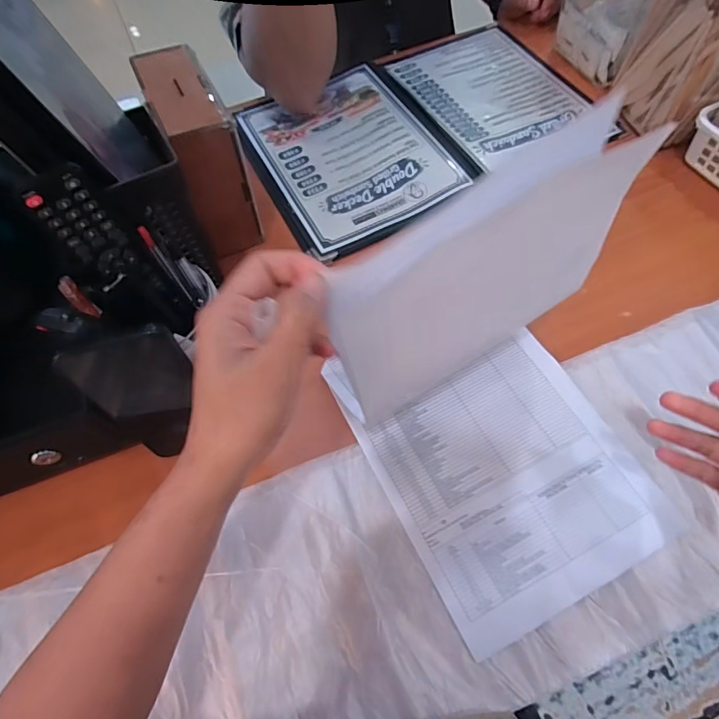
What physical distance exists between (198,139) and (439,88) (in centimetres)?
41.7

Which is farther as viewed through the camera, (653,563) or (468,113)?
(468,113)

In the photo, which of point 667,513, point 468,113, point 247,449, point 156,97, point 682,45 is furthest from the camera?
point 468,113

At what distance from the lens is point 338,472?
40.4 centimetres

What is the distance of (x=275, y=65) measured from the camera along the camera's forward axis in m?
0.565

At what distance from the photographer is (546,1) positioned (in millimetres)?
704

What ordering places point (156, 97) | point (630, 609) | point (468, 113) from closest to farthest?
point (630, 609) → point (156, 97) → point (468, 113)

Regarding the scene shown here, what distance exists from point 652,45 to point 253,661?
2.601ft

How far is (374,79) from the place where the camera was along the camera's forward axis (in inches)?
26.42

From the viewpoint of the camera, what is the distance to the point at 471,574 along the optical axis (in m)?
0.357

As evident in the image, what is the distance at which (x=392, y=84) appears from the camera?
0.680 metres

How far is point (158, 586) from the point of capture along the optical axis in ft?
0.676

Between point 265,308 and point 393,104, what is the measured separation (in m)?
0.555

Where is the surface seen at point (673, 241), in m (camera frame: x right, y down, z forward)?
(0.362, -0.135, 0.510)

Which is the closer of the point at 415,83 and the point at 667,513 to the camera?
the point at 667,513

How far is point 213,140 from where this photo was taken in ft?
1.409

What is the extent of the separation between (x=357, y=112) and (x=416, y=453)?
1.640ft

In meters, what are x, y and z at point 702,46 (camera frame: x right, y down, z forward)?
(0.372, -0.338, 0.490)

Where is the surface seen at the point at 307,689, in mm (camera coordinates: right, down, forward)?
(-40, 253, 327)

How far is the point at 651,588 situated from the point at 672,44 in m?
0.602

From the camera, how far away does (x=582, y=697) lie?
3.378 ft

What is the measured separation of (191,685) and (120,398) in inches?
11.49
